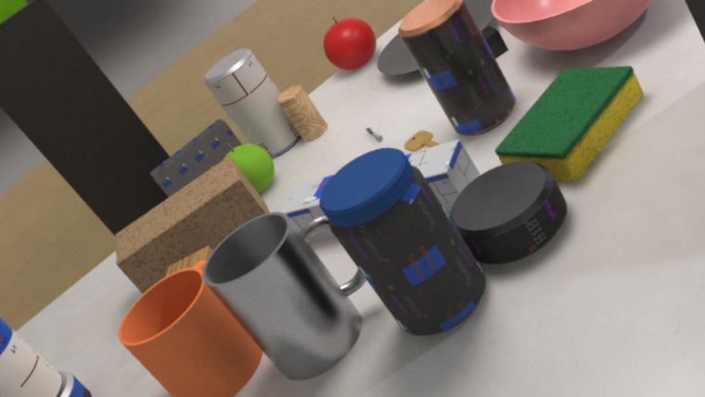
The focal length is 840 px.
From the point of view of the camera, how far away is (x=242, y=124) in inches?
39.02

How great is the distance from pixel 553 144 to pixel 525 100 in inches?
5.94

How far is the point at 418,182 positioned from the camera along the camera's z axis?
0.562 m

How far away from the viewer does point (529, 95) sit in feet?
2.620

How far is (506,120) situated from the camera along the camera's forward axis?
2.580 feet

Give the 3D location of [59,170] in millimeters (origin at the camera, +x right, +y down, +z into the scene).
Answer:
(-798, -75, 2312)

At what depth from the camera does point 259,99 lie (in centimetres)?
97.4

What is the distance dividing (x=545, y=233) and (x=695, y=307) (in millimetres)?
134

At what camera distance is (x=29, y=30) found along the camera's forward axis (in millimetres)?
2198

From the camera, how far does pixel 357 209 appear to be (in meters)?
0.543

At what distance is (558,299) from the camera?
56.3 centimetres

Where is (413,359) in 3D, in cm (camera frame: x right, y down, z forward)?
(4.3, 11.3, 59.5)

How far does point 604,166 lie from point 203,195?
39.8 cm

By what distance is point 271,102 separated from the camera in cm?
98.4

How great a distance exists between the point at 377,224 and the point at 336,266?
206 millimetres

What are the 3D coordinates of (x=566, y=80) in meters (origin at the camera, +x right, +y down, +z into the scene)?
(0.184, -0.101, 0.721)

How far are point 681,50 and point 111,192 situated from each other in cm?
193.0
